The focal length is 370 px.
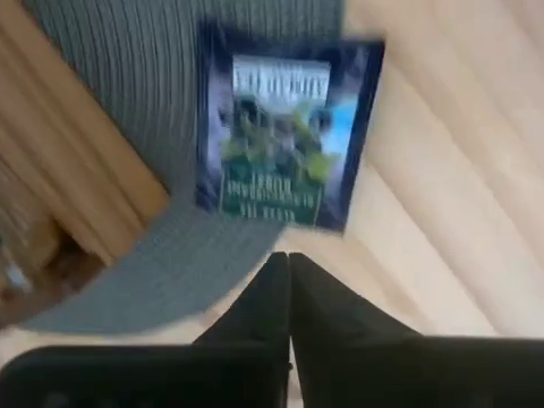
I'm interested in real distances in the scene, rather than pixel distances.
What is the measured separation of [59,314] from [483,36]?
26.8cm

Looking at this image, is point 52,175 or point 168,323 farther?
point 168,323

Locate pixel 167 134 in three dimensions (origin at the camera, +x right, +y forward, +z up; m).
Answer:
(-0.045, 0.154, 0.030)

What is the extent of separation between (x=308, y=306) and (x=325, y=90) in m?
0.082

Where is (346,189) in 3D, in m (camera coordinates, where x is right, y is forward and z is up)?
(0.030, 0.150, 0.006)

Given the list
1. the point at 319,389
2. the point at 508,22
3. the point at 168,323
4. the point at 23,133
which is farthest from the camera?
the point at 168,323

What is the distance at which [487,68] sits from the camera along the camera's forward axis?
0.124 meters

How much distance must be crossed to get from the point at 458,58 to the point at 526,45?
0.019 m

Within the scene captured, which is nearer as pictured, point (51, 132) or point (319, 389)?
point (319, 389)

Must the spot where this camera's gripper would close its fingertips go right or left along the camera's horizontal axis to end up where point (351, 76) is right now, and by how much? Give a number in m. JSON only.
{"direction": "right", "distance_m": 0.023}

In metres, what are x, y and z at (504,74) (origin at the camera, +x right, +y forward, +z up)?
(0.076, 0.124, 0.043)

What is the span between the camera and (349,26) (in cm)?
12.5

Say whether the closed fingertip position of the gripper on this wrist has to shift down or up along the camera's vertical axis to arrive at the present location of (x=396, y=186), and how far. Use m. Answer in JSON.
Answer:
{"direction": "up", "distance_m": 0.026}

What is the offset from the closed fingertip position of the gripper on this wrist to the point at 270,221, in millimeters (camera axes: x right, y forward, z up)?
(-6, 57, 11)

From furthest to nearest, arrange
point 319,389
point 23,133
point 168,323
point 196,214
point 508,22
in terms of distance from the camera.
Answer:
point 168,323 → point 196,214 → point 23,133 → point 508,22 → point 319,389

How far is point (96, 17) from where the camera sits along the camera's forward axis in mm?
136

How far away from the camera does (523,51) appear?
4.72 inches

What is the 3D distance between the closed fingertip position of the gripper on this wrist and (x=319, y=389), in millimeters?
40

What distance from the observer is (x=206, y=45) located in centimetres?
13.3

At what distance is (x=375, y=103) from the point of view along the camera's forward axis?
0.136 metres

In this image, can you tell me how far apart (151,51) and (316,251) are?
110 millimetres

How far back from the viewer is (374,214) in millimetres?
158

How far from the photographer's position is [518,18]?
116 millimetres

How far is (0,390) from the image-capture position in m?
0.035

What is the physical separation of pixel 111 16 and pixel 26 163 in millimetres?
66

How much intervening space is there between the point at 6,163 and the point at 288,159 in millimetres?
110

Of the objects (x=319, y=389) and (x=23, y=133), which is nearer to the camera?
(x=319, y=389)
